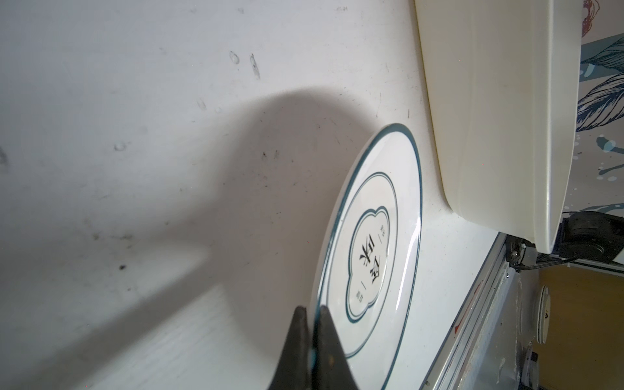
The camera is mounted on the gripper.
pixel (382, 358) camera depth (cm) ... 18.3
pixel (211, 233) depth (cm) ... 10.3
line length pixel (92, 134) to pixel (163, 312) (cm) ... 7.0
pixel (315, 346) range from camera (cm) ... 7.7
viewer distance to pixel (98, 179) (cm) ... 7.7
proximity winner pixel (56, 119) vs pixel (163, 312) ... pixel (56, 119)
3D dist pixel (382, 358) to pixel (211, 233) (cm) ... 17.4
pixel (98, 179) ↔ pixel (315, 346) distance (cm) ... 9.4
